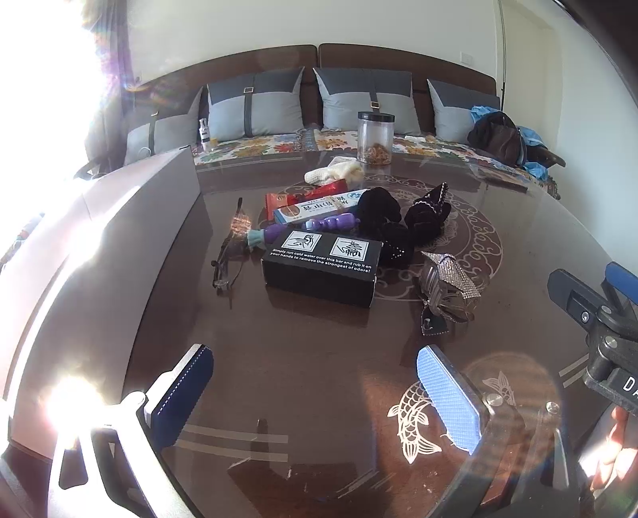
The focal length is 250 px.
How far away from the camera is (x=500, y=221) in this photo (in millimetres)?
328

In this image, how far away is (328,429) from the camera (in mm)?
139

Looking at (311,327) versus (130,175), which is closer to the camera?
(311,327)

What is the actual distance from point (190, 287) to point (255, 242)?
3.45 inches

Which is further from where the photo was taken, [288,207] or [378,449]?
[288,207]

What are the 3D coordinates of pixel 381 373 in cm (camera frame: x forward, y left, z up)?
(16.7, -5.0, -7.1)

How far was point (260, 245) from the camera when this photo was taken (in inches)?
11.30

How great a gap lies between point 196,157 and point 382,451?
121.3cm

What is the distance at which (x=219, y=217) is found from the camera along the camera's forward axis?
0.346 m

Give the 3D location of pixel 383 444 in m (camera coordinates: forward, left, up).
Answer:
(0.128, -0.046, -0.110)

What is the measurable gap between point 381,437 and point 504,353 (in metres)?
0.136

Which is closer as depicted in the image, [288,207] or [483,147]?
[288,207]

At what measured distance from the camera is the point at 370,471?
11.5 cm

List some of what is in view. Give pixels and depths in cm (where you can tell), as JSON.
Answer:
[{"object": "black box", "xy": [319, 267], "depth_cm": 20.3}, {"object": "black scrunchies", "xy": [379, 207], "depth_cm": 27.2}, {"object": "glasses", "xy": [227, 255]}, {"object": "sequin bow clip", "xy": [448, 287], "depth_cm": 15.6}]

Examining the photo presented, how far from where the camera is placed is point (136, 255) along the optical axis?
8.20 inches

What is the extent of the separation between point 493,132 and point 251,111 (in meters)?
1.342

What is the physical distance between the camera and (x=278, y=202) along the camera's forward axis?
322mm

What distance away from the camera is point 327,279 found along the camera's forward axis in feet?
0.673
